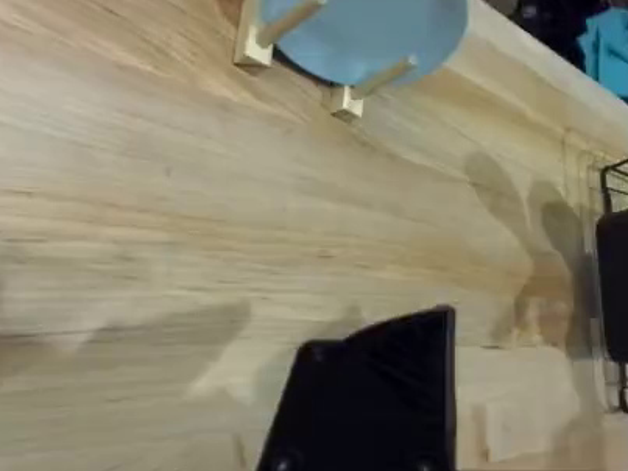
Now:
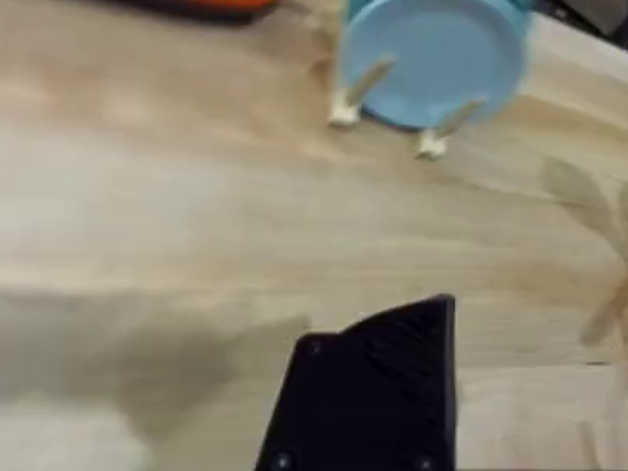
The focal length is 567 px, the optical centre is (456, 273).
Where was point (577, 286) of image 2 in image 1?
[480, 269]
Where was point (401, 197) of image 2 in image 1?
[313, 156]
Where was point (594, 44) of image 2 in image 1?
[509, 27]
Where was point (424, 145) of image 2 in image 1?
[343, 103]
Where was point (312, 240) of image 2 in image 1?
[210, 193]
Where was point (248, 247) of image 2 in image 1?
[132, 192]
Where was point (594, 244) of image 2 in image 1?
[498, 228]
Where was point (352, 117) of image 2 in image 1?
[267, 59]
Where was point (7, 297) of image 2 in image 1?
out of view
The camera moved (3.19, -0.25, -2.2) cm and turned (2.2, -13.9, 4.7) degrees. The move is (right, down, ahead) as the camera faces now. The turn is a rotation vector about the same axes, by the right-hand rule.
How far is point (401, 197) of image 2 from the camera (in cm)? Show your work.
In image 1: (313, 156)
Lens distortion: small
Without the rotation = (313, 156) rotated by (-2.2, 13.9, -4.7) degrees = (446, 188)
Disparity in x = 446 - 401 = 45 px
Pixels from centre = 446 - 456 = -10 px
Depth = (focal length * move right - pixels from centre * move ahead) / disparity = (567 * 3.19 - (-10) * (-2.2)) / 45 = (1808.73 - 22) / 45 = 1786.73 / 45 = 39.7 cm
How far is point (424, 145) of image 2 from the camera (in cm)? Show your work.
In image 1: (343, 103)
Lens distortion: small
Without the rotation = (343, 103) rotated by (-2.2, 13.9, -4.7) degrees = (470, 134)
Disparity in x = 470 - 424 = 46 px
Pixels from centre = 470 - 456 = 14 px
Depth = (focal length * move right - pixels from centre * move ahead) / disparity = (567 * 3.19 - 14 * (-2.2)) / 46 = (1808.73 - (-30.8)) / 46 = 1839.53 / 46 = 40.0 cm
